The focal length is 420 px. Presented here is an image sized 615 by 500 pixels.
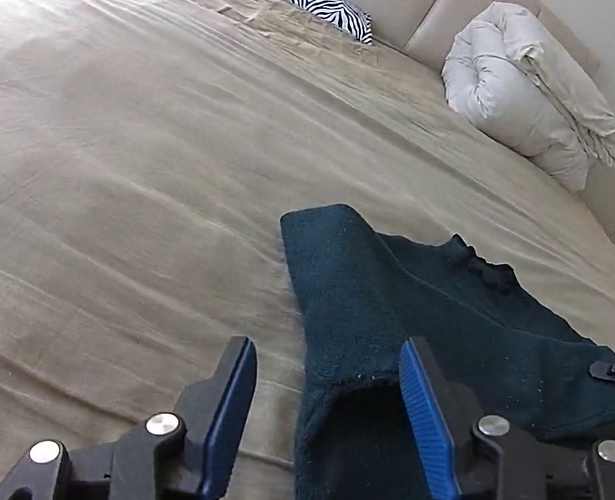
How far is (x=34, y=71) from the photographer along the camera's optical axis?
29.0 cm

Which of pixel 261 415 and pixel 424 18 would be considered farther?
pixel 424 18

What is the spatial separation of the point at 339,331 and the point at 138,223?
138 millimetres

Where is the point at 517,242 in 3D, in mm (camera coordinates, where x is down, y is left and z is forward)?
(-10, -339, 613)

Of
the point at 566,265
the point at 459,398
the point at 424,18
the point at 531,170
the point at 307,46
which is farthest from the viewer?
the point at 424,18

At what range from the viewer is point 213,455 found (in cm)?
7.4

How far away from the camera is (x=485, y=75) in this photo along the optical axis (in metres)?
1.199

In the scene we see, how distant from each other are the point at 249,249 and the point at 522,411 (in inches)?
9.85

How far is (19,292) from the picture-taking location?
168 mm

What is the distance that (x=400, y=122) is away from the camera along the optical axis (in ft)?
2.566

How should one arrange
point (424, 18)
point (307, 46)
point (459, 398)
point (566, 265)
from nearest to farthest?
point (459, 398), point (566, 265), point (307, 46), point (424, 18)

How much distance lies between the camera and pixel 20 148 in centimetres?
22.7

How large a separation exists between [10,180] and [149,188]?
0.099 m

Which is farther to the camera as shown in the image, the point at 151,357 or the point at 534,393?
the point at 534,393

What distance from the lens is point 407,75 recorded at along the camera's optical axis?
1.299 metres

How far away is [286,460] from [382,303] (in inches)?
4.49

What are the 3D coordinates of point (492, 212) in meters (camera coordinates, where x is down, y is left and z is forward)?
(-0.062, -0.312, 0.652)

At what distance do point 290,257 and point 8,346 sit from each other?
19.1 cm

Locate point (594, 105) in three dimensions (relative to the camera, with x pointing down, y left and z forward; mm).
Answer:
(-497, -990, 1124)

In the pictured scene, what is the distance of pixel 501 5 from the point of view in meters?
1.278

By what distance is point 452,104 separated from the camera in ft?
4.247

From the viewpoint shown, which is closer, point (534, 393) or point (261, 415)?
point (261, 415)

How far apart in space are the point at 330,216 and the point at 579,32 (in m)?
2.184
